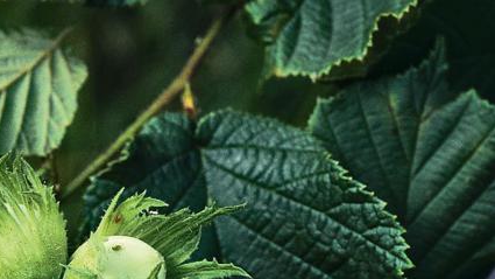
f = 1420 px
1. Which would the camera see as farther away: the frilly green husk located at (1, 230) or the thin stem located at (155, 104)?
thin stem
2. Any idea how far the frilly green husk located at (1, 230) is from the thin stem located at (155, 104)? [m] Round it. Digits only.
0.08
